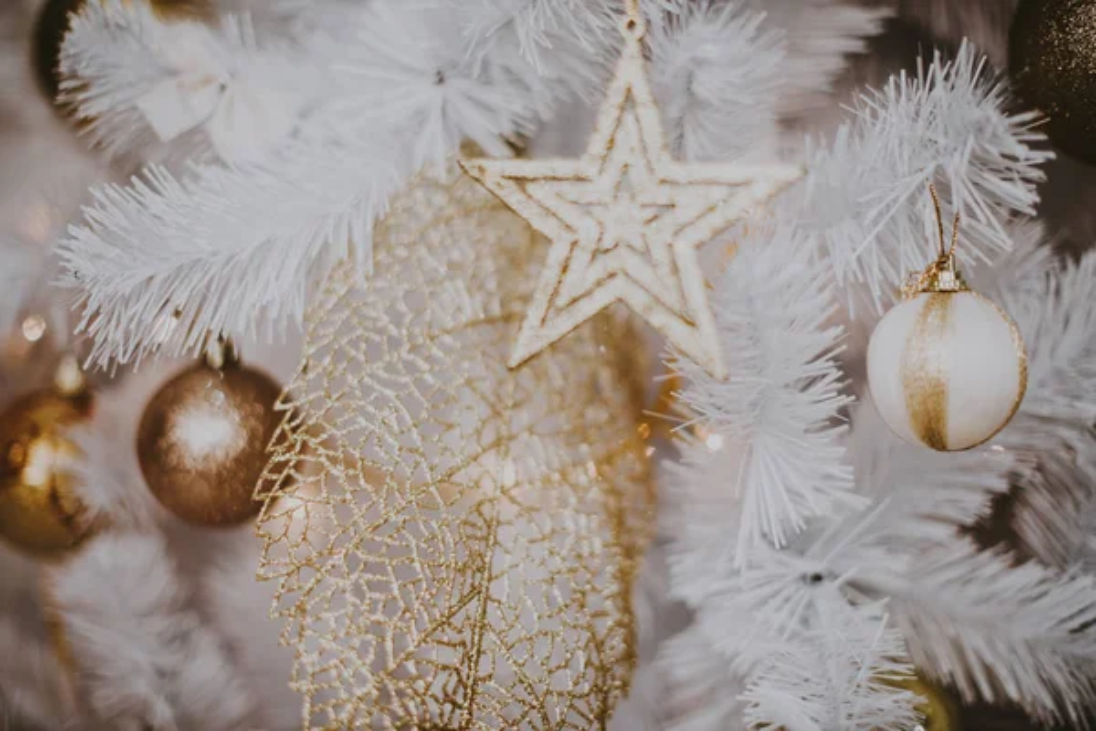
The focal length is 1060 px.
**Grasp planning: width of the shiny gold bauble at (209, 443)? Roughly is fine.**
5cm.

**What is the distance between the ornament hanging loop at (943, 262) and the shiny gold bauble at (209, 443), measured point to point? Roughly is fine.**
29cm.

**The length of the ornament hanging loop at (943, 262) is what? Roughly is fine.**
3cm.

**The ornament hanging loop at (943, 262) and the shiny gold bauble at (209, 443): which is further from the camera?**
The shiny gold bauble.

